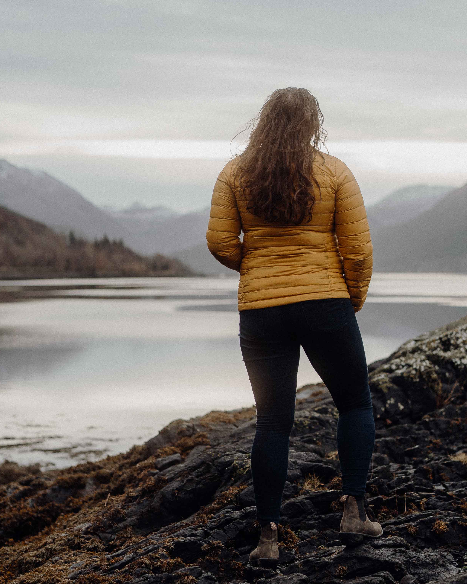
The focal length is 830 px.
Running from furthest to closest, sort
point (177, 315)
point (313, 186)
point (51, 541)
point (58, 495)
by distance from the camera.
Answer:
point (177, 315)
point (58, 495)
point (51, 541)
point (313, 186)

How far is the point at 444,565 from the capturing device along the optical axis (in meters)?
5.17

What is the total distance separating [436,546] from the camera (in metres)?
5.43

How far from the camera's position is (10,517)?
844 centimetres

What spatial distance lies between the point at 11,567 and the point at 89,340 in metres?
28.0

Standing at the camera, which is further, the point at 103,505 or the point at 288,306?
the point at 103,505

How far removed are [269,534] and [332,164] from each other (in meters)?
2.33

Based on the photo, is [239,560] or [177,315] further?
[177,315]

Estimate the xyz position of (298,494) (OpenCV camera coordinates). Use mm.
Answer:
(508, 1552, 6527)

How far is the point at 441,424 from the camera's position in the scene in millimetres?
8707

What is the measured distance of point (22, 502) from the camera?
29.4 ft

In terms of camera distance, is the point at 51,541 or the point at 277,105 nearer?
the point at 277,105

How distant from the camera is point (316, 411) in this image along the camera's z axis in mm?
9019

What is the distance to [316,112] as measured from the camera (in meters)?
4.97

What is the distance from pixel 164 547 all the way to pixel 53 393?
16.5m

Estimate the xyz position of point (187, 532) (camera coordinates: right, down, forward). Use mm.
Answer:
(-309, 1653, 5923)

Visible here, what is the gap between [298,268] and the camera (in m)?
4.92

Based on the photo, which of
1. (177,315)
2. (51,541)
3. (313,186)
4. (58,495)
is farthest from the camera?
(177,315)

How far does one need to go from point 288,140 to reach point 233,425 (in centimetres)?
526

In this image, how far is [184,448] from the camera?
8838 mm

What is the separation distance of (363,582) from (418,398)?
5.04 metres

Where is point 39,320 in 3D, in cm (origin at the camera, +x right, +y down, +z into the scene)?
(-1028, 146, 4503)

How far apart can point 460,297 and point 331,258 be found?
233 feet
